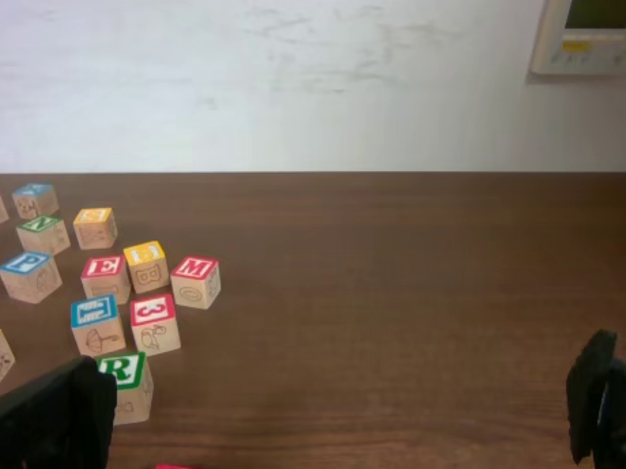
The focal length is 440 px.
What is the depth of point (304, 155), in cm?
62.6
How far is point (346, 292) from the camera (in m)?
0.395
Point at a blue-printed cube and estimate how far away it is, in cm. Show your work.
Location: (27, 272)
Endpoints: (20, 254), (42, 299)
Span in pixels = √((42 − 20)² + (299 − 254)²) = 50 px
True span ≈ 4.3 cm
Depth = focal length × true span ÷ span in pixels = 440 × 4.3 ÷ 50 = 37.8 cm
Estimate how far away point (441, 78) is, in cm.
58.7
